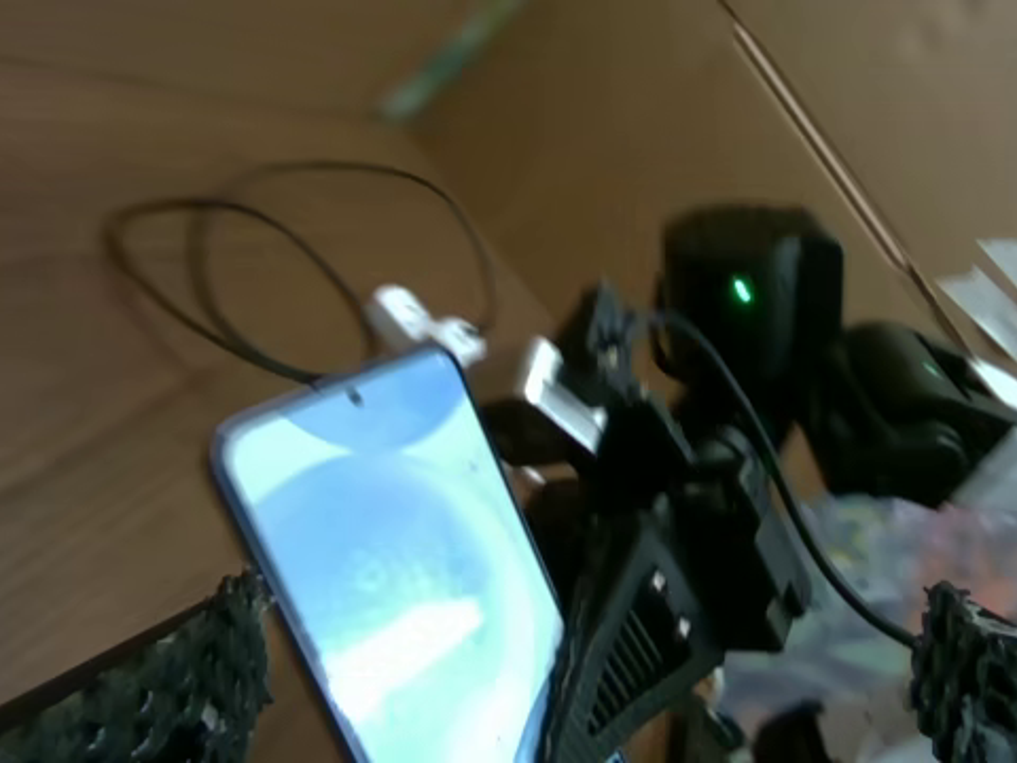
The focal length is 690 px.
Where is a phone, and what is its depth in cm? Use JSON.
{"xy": [359, 473], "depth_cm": 15.7}
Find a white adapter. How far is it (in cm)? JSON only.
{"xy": [407, 327], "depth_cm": 63.9}
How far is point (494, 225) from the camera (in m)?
1.031
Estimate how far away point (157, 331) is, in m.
0.444
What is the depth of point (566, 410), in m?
0.222
